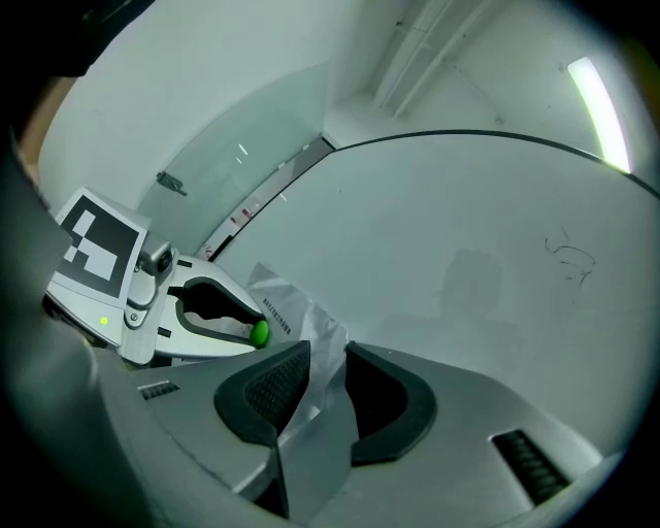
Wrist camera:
What's the distance to point [321, 145] from the camera position, in centimetres? Digits only.
156.7

Looking at this photo, is point [293, 201] or point [306, 306] farther from where the picture was taken?
point [293, 201]

Find the depth of point [442, 252]. (Unit: centimetres) Digits only.
10.9

Point [306, 306] to point [321, 145], how far, in centimetres? Digits only.
199.7

What is the depth value of point [406, 142], in centimetres? Digits only.
27.8

Where along the depth axis is point [433, 250], counting from the camera, in centimetres? Digits only.
11.5

Estimate how far from the lens point [276, 249] is. (Unit: centimetres) Digits only.
27.0

How far is point [433, 250] to point [406, 142], in centimetres? Digits only.
31.7

